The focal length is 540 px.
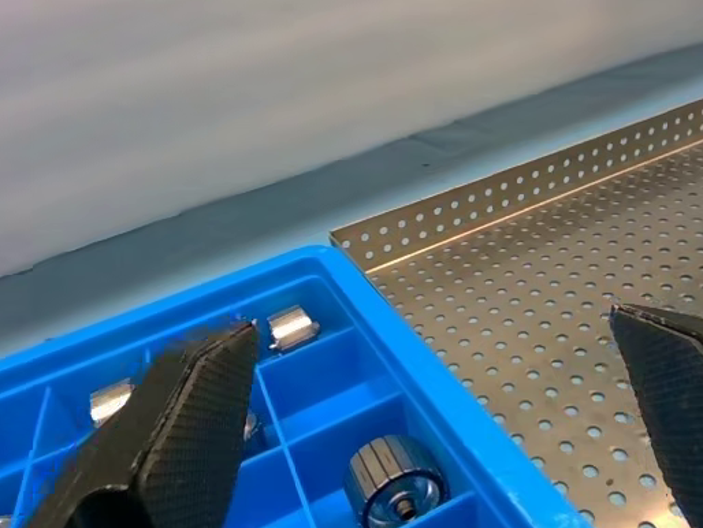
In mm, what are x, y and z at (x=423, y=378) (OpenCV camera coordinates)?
(28, 44, 208)

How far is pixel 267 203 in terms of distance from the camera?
561 mm

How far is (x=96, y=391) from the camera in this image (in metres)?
0.278

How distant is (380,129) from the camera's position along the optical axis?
617 mm

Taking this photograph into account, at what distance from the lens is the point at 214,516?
0.269ft

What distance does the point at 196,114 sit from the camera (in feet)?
1.776

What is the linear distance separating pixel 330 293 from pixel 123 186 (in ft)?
1.092

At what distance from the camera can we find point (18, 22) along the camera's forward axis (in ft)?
1.513

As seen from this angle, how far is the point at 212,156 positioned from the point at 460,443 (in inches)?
18.02

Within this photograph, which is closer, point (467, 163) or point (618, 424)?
point (618, 424)

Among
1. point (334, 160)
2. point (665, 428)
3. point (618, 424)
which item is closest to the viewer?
point (665, 428)

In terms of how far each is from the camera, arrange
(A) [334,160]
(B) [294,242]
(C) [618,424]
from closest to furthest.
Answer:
(C) [618,424]
(B) [294,242]
(A) [334,160]

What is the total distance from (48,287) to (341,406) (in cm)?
34.1

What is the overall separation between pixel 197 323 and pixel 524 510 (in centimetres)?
20.8

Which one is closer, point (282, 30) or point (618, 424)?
point (618, 424)

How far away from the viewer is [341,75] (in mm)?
575

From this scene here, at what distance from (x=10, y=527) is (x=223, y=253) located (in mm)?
288

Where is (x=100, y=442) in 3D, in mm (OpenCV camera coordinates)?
(-31, 22, 69)

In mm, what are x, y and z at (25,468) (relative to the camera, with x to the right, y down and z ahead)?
(-136, 85, 233)

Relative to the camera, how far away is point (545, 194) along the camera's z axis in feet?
1.391

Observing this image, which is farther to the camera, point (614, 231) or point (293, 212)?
point (293, 212)

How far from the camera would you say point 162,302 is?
307 millimetres

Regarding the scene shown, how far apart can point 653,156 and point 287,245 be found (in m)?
0.325
